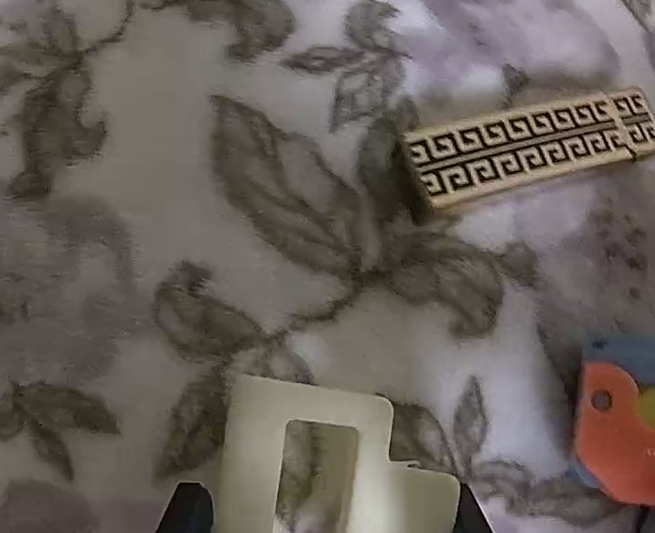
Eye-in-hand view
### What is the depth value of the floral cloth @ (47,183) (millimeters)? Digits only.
134

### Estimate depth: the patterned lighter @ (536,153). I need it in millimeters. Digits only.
132

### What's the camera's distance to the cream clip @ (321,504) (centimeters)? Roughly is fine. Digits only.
12

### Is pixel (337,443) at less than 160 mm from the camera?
yes

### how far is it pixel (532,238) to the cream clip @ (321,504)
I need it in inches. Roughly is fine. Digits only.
3

